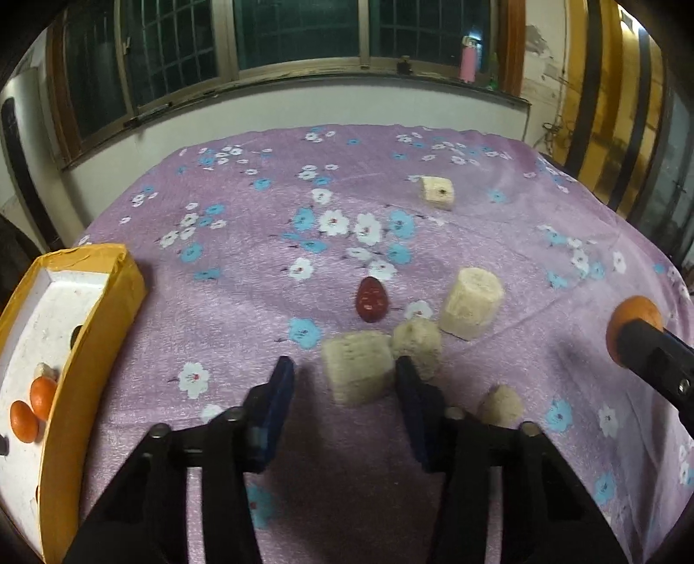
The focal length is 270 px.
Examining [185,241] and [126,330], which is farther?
[185,241]

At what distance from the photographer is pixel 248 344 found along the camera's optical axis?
0.473 ft

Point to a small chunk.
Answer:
(499, 405)

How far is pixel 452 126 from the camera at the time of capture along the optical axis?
925mm

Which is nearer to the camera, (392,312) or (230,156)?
(392,312)

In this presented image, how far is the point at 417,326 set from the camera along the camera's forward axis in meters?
0.122

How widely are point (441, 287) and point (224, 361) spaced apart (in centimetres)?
14.1

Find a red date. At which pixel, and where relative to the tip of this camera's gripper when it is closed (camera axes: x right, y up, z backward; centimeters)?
[371,299], offset (1.5, 3.2, -1.8)

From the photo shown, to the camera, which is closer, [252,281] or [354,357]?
[354,357]

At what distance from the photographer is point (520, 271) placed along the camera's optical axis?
0.544 ft

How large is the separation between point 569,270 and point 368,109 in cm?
103.9

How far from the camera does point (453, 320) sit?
13.6 cm

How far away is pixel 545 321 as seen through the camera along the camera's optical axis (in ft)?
0.475

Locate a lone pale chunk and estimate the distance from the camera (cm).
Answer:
[438, 193], 21.3 cm

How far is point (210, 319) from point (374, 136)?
38.9 cm

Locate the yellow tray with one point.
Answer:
(100,334)

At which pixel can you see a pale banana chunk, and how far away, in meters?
(356,370), 0.106 meters

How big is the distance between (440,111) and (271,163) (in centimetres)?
95.2

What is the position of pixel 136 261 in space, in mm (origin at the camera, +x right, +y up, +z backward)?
(-203, 31, -203)

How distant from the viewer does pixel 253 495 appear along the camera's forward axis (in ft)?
0.294

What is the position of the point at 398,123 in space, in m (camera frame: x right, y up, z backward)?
(0.226, 0.712, -0.943)

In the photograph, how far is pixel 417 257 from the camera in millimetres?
186
